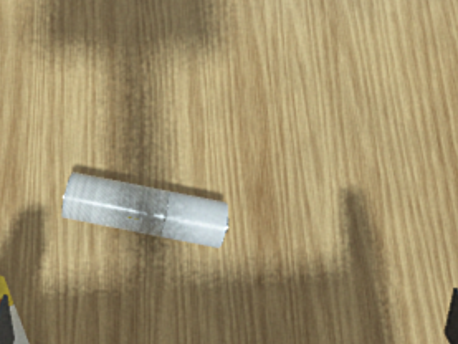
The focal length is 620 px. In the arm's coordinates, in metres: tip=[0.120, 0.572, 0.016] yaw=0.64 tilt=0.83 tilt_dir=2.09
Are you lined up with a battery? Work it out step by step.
Battery: at (146, 210)
Going straight down, the gripper lands at: (191, 325)
Offset right in the picture ≈ -0.015 m
Offset up in the picture ≈ 0.032 m
Picture right, in the arm's axes = (cos(yaw), sin(yaw)) = (cos(0.64), sin(0.64)) = (0.802, 0.597)
Picture up, in the arm's axes = (-sin(yaw), cos(yaw)) = (-0.597, 0.802)
Move = offset right × picture right + offset up × picture up = -0.015 × (0.802, 0.597) + 0.032 × (-0.597, 0.802) = (-0.031, 0.017) m
Target = tip + move = (0.120, 0.572) + (-0.031, 0.017) = (0.089, 0.589) m
Distance to move = √((-0.031)² + 0.017²) = 0.035 m
Lined up (within 0.02 m)? 0.035 ≥ 0.02, so no
